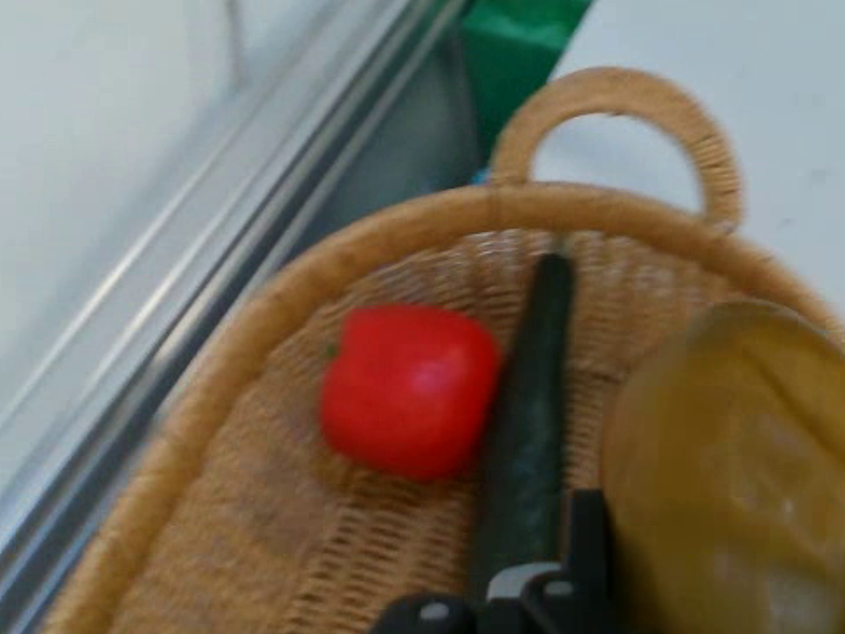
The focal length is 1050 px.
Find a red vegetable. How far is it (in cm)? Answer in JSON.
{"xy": [409, 390], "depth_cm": 39.7}
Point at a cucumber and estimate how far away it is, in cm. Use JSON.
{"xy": [531, 413], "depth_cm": 40.4}
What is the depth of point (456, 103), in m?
0.880
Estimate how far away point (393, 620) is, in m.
0.130
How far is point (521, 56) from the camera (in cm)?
81.1
